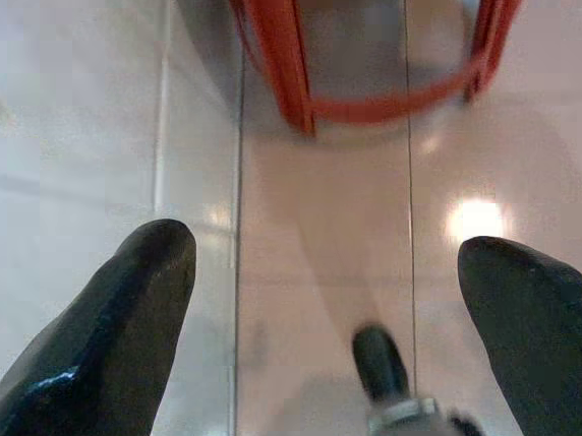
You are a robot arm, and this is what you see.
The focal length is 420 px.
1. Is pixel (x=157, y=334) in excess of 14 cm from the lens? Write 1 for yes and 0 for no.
0
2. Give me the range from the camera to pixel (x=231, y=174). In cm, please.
66.8 cm
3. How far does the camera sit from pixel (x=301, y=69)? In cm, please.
54.0 cm
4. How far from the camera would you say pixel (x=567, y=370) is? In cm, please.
6.3 cm
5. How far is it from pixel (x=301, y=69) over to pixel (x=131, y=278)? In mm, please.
512 mm
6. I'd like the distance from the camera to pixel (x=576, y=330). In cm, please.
6.2 cm
